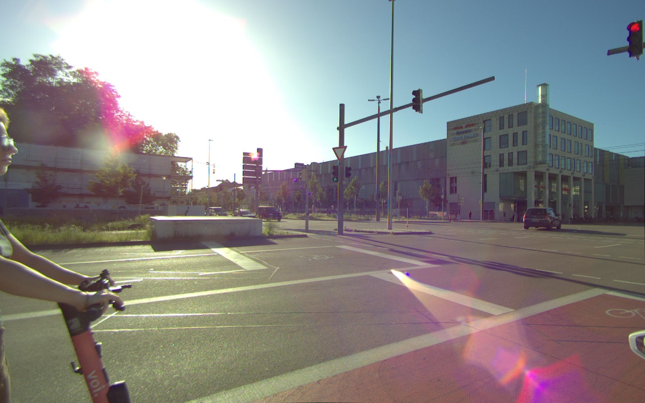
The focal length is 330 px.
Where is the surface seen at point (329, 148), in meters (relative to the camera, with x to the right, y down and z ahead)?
(0.23, -2.65, 16.55)

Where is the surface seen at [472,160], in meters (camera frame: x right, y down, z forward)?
(30.67, -8.76, 68.94)

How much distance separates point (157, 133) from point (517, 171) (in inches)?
2747

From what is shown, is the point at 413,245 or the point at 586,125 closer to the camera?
the point at 413,245

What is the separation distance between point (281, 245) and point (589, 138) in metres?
88.7

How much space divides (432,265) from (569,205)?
77223 mm

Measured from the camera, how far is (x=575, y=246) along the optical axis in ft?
40.7

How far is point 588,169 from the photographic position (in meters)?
73.6

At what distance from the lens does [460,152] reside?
71092 mm

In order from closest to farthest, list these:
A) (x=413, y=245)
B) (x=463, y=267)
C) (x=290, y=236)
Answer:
(x=463, y=267) < (x=413, y=245) < (x=290, y=236)

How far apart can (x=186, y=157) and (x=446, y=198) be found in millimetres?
53774

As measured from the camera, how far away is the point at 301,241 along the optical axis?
11846 mm

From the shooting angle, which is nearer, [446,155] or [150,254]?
[150,254]

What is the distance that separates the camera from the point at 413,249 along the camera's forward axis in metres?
10.6

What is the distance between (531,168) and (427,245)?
60213 millimetres

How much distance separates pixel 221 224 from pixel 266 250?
411 cm

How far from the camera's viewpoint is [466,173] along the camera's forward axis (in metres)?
69.8

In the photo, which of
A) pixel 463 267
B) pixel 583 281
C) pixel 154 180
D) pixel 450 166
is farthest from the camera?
pixel 450 166

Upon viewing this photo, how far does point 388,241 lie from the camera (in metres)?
12.5

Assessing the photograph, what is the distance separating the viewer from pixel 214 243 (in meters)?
10.9

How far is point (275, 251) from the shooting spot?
938 centimetres

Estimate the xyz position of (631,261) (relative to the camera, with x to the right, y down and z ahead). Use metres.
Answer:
(8.35, 1.51, 8.99)

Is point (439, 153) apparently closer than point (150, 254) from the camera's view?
No
